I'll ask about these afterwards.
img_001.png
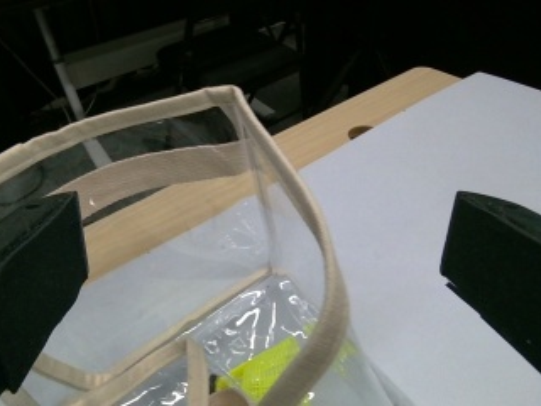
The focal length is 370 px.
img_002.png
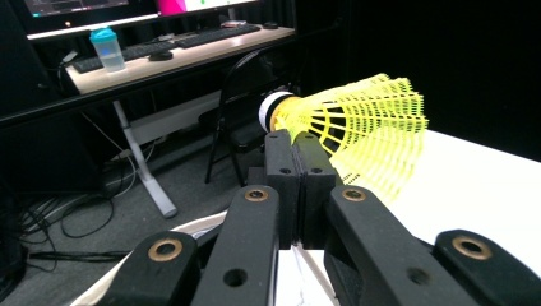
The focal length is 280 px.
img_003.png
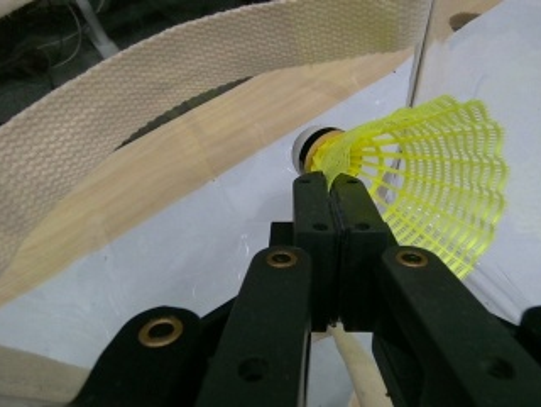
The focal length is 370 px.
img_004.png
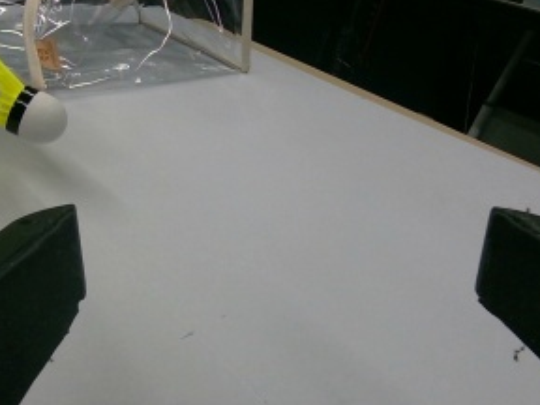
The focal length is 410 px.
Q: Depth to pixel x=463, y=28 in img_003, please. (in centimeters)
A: I'd estimate 35.8 cm.
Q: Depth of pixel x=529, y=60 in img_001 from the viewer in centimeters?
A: 108.8 cm, roughly.
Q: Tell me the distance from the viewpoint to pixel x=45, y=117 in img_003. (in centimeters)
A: The depth is 11.1 cm.
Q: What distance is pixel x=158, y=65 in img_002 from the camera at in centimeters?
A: Roughly 105.9 cm.
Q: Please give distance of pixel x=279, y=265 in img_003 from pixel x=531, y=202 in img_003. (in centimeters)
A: About 25.0 cm.
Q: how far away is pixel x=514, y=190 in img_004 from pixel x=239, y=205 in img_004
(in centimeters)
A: I get 25.7 cm.
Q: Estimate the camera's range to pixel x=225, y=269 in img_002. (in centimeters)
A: Estimated at 5.2 cm.
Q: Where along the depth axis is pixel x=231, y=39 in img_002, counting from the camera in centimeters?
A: Estimated at 133.0 cm.
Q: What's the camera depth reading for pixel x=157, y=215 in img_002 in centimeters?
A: The depth is 143.7 cm.
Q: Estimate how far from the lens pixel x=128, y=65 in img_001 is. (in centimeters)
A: I'd estimate 151.5 cm.
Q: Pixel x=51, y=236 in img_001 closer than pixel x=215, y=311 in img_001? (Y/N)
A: Y
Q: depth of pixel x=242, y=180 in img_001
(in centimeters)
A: It's 45.7 cm away.
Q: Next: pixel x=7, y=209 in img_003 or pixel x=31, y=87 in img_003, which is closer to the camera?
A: It's pixel x=7, y=209 in img_003.
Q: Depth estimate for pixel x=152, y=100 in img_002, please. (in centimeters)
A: Depth: 164.5 cm.
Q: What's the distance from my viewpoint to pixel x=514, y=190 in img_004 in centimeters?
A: Approximately 36.9 cm.
